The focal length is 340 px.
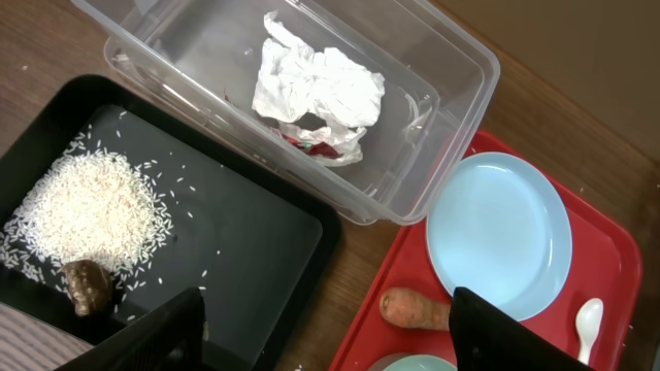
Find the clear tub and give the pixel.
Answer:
(454, 64)

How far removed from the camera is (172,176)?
31.8 cm

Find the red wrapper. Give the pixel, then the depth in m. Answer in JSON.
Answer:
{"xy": [325, 149], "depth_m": 0.270}

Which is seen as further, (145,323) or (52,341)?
(52,341)

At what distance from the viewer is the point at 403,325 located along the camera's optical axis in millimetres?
312

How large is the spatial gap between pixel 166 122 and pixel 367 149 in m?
0.20

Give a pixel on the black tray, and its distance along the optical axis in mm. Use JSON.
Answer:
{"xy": [259, 242], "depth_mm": 326}

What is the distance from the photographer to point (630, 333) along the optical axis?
40.6cm

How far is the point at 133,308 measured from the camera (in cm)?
29.2

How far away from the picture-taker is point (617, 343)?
38.3cm

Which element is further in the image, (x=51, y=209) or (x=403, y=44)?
(x=403, y=44)

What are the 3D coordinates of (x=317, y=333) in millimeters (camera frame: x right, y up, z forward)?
(-13, -144, 326)

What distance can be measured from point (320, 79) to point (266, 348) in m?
0.27

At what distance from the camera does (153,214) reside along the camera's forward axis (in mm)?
307

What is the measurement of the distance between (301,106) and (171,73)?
0.12 metres

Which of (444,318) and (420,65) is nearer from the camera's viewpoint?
(444,318)

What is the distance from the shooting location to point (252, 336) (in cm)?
31.1

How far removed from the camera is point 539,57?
420 millimetres

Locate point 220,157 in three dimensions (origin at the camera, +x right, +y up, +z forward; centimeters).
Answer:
(-10.7, 2.8, 32.6)

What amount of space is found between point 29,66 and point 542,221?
1.850 ft
